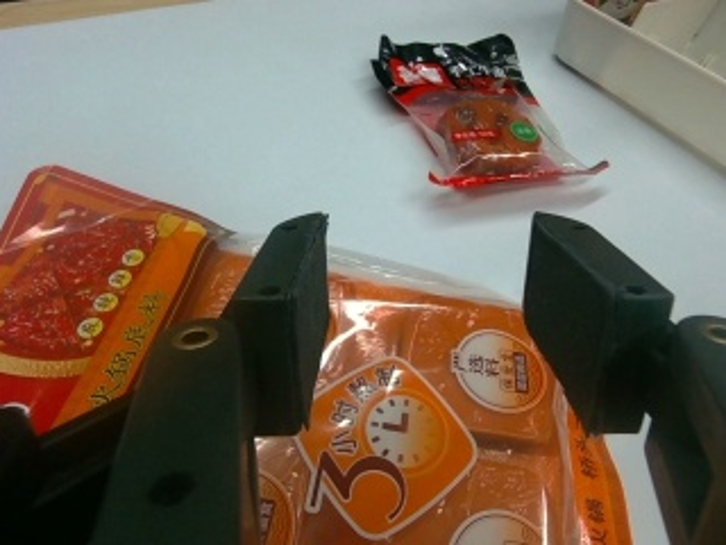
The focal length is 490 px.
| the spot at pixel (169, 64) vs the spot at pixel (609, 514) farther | spot at pixel (169, 64) |
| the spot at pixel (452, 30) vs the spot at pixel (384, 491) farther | spot at pixel (452, 30) |
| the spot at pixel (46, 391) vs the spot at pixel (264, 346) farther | spot at pixel (46, 391) |
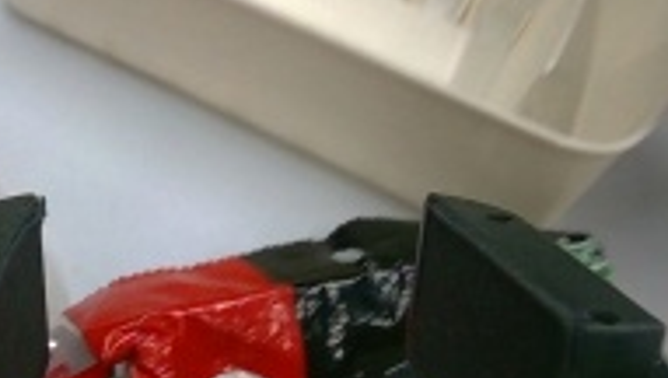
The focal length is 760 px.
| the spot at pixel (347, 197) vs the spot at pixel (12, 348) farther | spot at pixel (347, 197) |
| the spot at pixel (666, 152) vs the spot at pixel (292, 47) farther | spot at pixel (666, 152) |
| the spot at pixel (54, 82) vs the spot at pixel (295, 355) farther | spot at pixel (54, 82) |
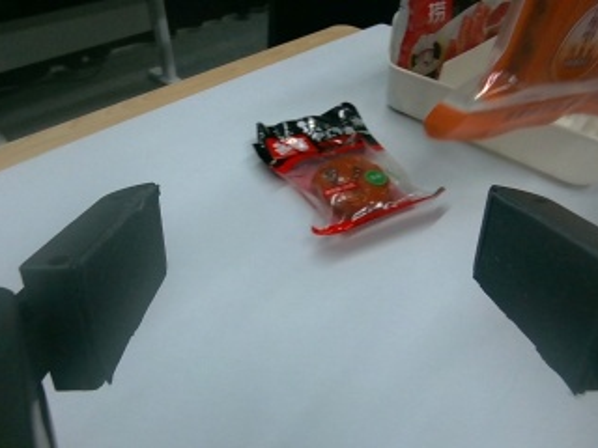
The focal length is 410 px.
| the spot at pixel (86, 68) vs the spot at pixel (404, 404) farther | spot at pixel (86, 68) |
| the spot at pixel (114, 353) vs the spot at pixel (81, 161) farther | spot at pixel (81, 161) |
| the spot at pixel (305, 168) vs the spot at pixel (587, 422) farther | spot at pixel (305, 168) |
